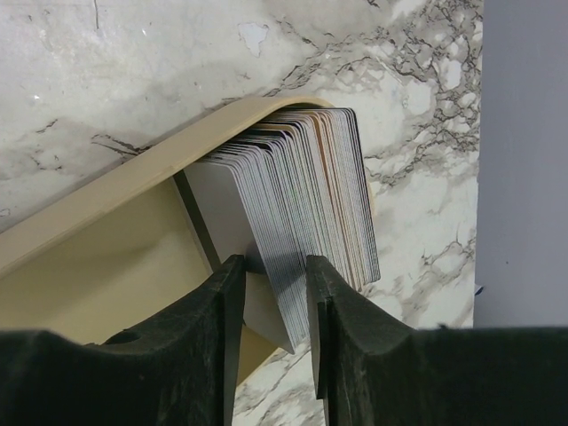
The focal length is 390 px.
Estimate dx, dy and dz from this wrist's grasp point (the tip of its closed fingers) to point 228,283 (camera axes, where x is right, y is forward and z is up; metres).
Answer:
(-0.013, -0.038, -0.001)

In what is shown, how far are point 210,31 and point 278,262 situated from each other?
4.17 inches

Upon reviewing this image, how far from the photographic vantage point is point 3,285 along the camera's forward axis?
141 millimetres

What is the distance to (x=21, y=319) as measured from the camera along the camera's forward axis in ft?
0.48

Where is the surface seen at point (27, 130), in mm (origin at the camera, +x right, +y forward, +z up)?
(-91, 139, 30)

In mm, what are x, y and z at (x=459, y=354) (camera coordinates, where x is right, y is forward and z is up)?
(15, 32, -12)

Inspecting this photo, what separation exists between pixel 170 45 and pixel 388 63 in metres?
0.14

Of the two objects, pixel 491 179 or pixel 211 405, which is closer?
pixel 211 405

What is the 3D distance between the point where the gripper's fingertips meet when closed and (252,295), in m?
0.02

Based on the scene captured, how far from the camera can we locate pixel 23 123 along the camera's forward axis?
138mm

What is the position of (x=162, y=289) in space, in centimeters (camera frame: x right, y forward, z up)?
(-5.6, 18.1, -3.6)

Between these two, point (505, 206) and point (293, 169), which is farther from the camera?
point (505, 206)

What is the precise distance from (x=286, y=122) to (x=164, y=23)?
0.223ft

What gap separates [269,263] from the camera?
0.14 metres

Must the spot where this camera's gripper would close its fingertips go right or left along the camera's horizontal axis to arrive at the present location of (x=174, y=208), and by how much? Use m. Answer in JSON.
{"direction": "left", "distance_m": 0.047}

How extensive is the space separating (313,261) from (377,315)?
0.05 metres

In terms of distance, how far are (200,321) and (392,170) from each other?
0.22 metres

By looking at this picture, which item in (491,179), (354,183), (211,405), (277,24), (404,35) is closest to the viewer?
(211,405)

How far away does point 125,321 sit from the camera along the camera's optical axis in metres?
0.17

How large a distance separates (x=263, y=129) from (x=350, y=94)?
0.10 metres

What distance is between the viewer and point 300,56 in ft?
0.66

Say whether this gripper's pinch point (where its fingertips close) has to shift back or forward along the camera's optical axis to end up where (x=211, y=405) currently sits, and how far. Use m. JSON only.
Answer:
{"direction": "back", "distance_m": 0.071}

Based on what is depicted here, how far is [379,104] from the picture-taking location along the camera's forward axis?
0.808 feet

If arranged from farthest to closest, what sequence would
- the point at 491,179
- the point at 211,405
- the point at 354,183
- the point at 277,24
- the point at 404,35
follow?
1. the point at 491,179
2. the point at 404,35
3. the point at 277,24
4. the point at 354,183
5. the point at 211,405

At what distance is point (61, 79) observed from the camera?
141 millimetres

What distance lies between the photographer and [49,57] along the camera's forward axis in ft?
0.45

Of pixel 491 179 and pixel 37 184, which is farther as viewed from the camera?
pixel 491 179
